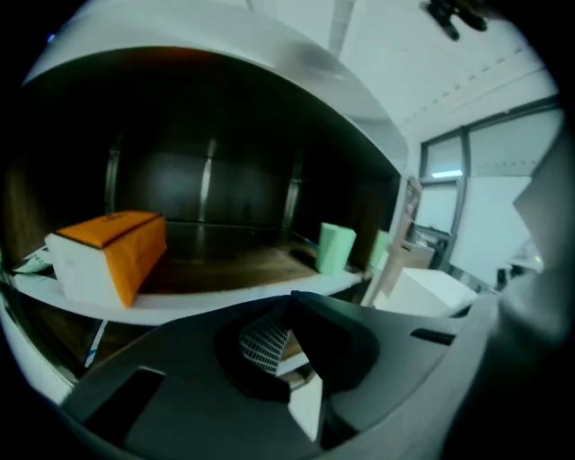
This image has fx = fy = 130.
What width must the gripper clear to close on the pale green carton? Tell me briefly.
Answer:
The width across the pale green carton works out to 6.2 cm.
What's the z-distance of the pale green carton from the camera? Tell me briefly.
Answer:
From the lens, the pale green carton is about 23.2 cm away.
